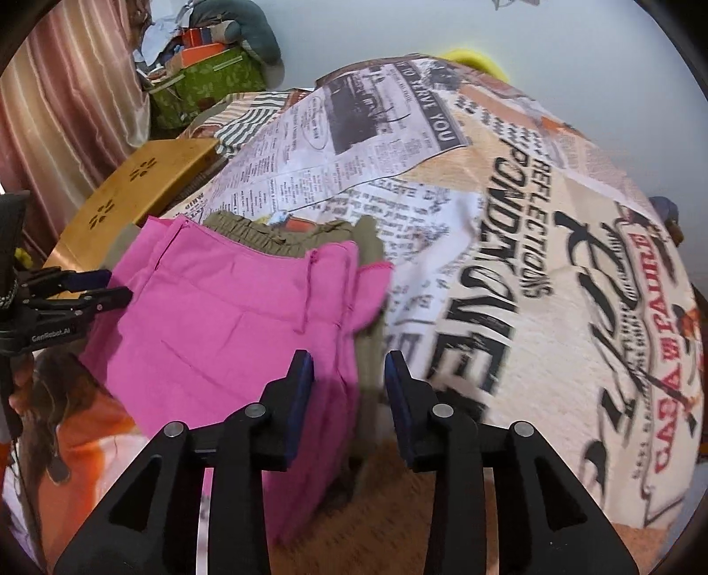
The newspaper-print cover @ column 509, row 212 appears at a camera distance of 21.9 centimeters.
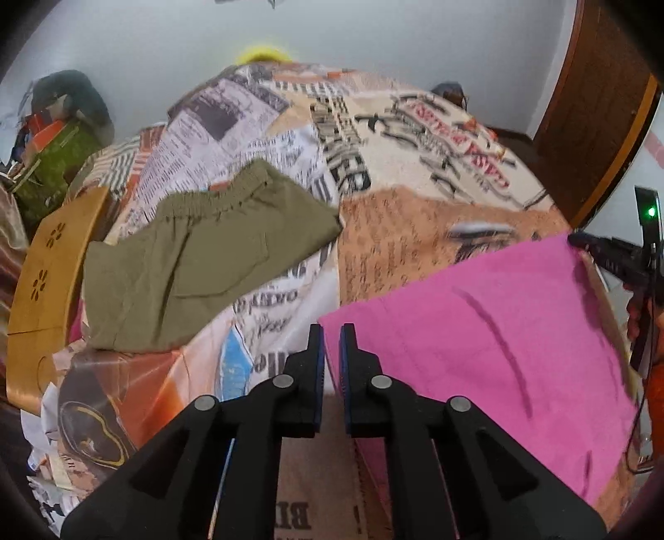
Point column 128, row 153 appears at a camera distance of 51.9 centimeters.
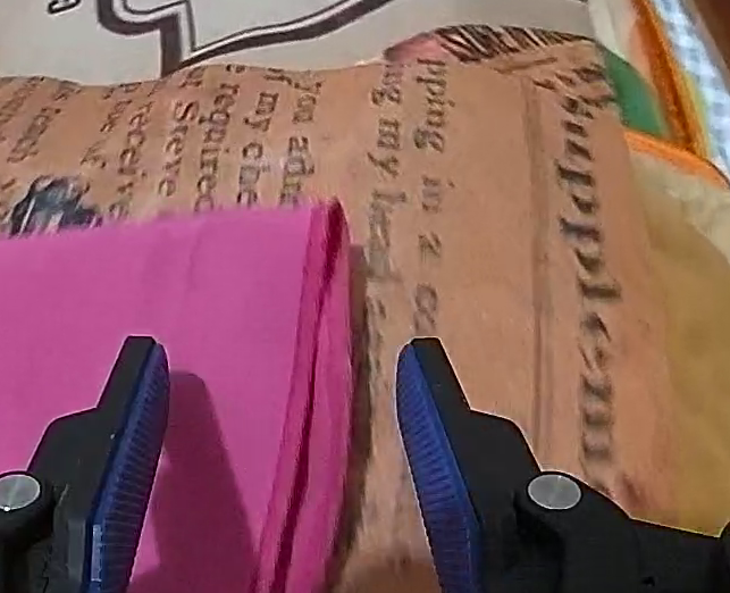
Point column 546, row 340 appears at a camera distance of 15.5 centimeters.
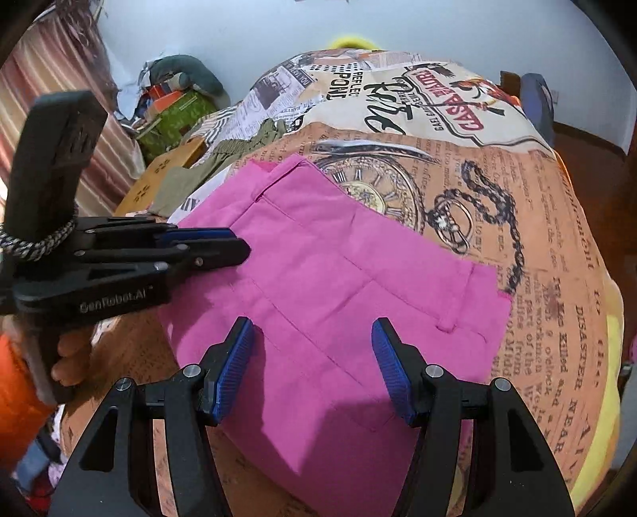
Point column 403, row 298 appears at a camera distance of 12.8 centimeters.
